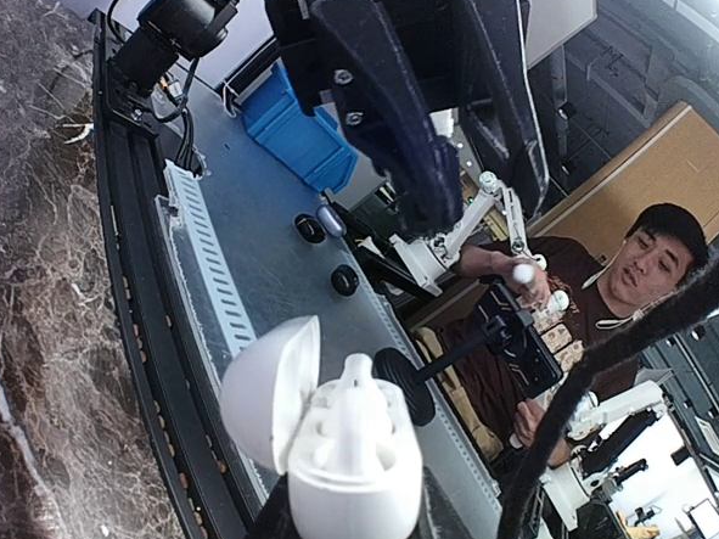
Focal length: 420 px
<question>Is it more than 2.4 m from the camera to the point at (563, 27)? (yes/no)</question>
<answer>No.</answer>
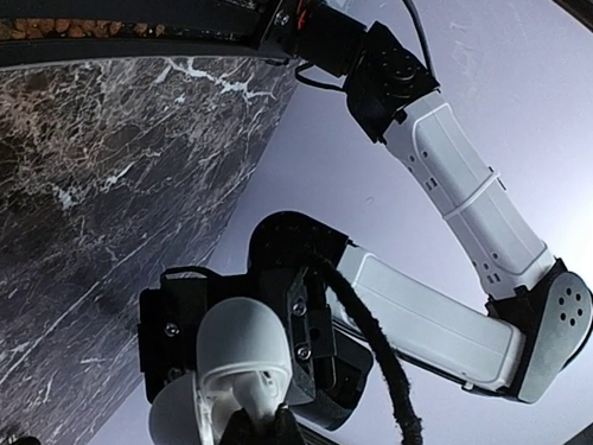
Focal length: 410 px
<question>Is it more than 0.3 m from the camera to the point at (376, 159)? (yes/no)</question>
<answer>Yes.</answer>
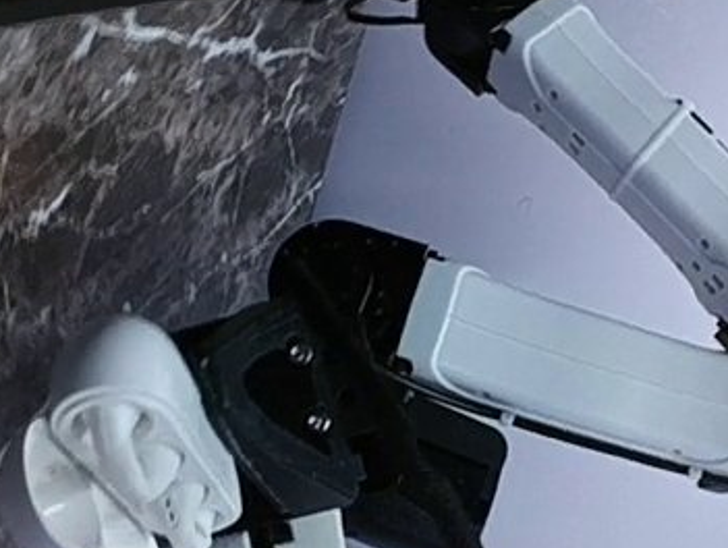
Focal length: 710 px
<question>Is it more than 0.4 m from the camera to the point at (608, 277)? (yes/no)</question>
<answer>Yes.</answer>
